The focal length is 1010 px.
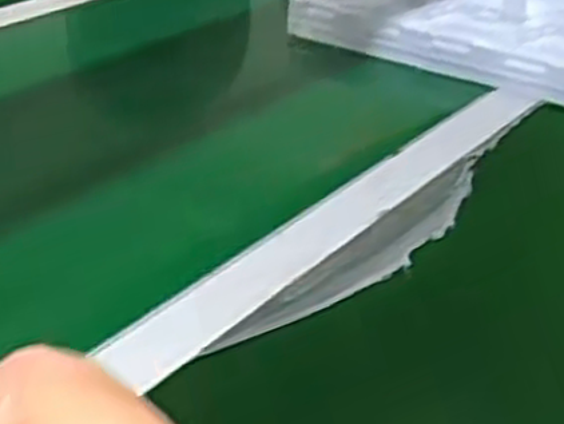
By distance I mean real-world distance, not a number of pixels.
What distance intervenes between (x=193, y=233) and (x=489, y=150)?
483mm

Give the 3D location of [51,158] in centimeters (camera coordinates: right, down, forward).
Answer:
(-27.1, -6.2, 119.1)

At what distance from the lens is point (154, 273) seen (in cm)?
116.5

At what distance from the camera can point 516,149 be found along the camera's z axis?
2.393 feet

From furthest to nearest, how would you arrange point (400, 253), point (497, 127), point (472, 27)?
point (472, 27), point (497, 127), point (400, 253)

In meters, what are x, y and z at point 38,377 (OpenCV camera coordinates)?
(-0.058, 0.040, 0.239)

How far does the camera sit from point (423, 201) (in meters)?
0.664

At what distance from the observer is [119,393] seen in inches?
9.31

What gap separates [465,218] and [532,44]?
0.948 feet

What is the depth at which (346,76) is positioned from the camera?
99.6 cm

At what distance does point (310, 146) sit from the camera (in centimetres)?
104.4

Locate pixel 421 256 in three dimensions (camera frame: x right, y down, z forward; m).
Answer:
(0.082, 0.026, 0.594)

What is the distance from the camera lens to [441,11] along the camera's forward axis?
95.2cm

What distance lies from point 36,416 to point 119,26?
124.9cm

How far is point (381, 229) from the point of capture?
62.7cm

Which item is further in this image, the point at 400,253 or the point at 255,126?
the point at 255,126

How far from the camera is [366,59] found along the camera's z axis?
965 mm

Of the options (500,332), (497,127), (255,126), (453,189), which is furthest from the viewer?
(255,126)

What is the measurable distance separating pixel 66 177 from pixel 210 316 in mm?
682

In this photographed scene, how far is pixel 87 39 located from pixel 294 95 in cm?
53.1

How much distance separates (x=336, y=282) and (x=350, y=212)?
0.102 m

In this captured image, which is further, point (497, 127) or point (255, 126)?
point (255, 126)

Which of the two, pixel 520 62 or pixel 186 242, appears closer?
pixel 520 62
